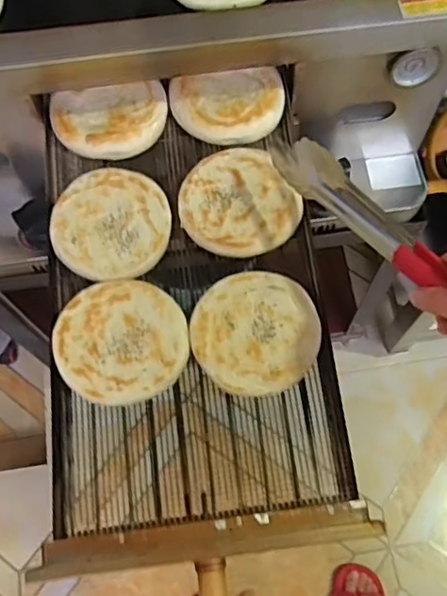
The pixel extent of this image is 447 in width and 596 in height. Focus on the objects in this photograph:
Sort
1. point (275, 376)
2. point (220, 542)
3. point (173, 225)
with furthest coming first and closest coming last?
1. point (173, 225)
2. point (275, 376)
3. point (220, 542)

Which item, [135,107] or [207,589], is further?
[135,107]

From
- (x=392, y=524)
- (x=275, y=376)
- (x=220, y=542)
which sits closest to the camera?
(x=220, y=542)

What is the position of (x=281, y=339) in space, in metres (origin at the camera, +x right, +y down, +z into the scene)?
(0.057, 0.041, 0.582)

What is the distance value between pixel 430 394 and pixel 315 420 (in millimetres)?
862

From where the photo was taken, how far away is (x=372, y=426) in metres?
1.324

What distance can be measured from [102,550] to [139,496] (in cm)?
7.7

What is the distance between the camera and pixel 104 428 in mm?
584

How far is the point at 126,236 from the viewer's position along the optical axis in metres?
0.623

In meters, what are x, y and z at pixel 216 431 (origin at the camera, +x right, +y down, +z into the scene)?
(-0.007, 0.133, 0.586)

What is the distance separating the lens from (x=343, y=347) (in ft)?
4.455

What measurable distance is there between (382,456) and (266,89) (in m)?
0.917

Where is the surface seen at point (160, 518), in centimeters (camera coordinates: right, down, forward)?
(-5.8, 20.7, 55.5)

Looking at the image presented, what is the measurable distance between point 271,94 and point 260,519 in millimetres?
449

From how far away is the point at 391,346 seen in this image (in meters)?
1.371

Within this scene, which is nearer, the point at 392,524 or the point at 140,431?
the point at 140,431

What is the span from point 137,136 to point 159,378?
26.9cm

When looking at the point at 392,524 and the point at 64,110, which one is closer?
the point at 64,110

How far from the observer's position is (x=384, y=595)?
118.7cm

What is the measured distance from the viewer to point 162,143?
2.231ft

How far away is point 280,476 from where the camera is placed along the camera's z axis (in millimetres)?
569

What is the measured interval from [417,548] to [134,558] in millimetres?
956

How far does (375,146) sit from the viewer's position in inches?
31.82
